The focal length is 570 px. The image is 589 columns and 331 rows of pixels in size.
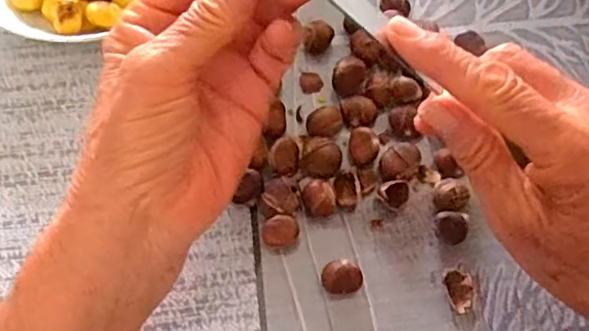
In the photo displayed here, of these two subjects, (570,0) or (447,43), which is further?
(570,0)

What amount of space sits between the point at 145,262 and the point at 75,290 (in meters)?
0.030

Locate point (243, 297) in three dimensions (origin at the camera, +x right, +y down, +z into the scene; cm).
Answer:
(-2.8, 7.3, 31.8)

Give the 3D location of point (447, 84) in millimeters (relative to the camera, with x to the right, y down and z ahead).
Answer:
(61, -32, 228)

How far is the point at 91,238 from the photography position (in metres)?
0.229

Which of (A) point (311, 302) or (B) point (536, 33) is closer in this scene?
(A) point (311, 302)

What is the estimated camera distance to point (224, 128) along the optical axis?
0.254 m

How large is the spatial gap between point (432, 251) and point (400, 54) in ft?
0.450

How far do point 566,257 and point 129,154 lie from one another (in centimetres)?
17.9

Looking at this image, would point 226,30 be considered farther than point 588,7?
No

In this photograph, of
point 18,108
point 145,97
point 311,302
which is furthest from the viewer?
point 18,108

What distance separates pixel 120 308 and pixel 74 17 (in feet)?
0.625

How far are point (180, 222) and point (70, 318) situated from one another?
6.0cm

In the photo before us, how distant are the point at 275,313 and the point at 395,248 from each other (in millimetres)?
77

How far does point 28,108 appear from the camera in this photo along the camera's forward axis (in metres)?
0.363

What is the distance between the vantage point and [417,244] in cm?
32.8

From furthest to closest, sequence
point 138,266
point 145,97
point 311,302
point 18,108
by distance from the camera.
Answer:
point 18,108
point 311,302
point 138,266
point 145,97

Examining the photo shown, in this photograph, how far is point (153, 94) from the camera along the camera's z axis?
217 mm

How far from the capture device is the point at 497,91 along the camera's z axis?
0.219m

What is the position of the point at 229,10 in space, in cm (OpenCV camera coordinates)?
(-2.5, -6.0, 22.1)

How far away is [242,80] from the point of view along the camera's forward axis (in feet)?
0.850

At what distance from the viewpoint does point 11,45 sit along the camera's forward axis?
378 mm

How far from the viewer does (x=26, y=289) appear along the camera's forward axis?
0.781 ft
